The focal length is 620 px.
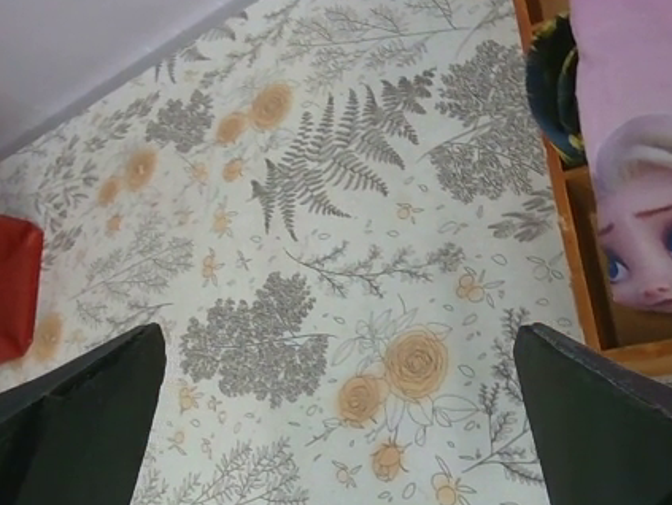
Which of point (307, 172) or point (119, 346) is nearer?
point (119, 346)

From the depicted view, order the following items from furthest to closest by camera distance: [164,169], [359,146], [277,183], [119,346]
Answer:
[164,169]
[277,183]
[359,146]
[119,346]

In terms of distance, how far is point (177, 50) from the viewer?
0.577m

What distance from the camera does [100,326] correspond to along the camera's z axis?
514mm

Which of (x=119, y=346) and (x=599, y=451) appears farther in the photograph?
(x=119, y=346)

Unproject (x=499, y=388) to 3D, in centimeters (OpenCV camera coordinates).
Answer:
(8.4, 7.0, 31.7)

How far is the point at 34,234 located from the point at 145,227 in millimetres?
159

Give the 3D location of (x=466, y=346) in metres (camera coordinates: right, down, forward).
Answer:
(0.070, 0.051, 0.334)

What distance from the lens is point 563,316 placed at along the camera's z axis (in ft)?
1.017

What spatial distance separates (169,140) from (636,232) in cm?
41.0

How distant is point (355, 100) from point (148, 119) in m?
0.226

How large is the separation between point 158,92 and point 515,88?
1.115 feet

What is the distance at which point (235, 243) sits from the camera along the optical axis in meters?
0.456

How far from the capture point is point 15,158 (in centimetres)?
68.8

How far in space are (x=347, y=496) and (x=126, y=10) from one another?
0.470m

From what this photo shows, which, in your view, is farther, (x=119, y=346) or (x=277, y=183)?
(x=277, y=183)

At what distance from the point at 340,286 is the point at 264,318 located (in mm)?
62

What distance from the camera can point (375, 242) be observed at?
1.272ft

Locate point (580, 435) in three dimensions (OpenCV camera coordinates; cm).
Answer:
(4.4, 3.3, 11.0)

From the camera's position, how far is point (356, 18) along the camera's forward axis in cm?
45.6

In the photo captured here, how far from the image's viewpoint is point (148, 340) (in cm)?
13.9

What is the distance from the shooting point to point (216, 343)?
43.6 centimetres

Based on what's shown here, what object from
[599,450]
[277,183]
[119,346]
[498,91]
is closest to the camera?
[599,450]
